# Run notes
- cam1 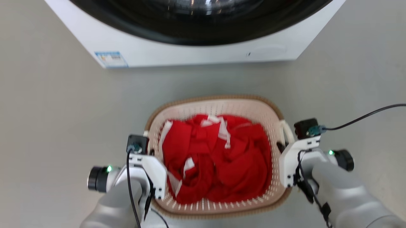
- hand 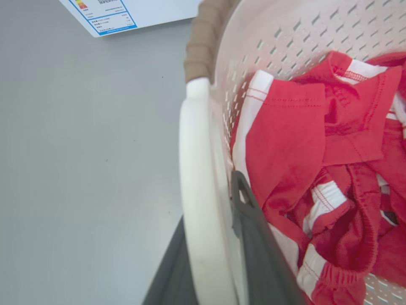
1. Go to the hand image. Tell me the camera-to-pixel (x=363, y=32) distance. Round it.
Close to 0.13 metres.
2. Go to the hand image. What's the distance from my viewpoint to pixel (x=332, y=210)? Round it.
About 0.14 metres from the camera.
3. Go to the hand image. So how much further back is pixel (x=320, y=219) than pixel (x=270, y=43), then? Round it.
Around 0.02 metres deeper.
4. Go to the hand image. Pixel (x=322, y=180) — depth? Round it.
Depth: 0.14 metres.
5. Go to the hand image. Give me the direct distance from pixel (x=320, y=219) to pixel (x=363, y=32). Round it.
Somewhere around 0.14 metres.
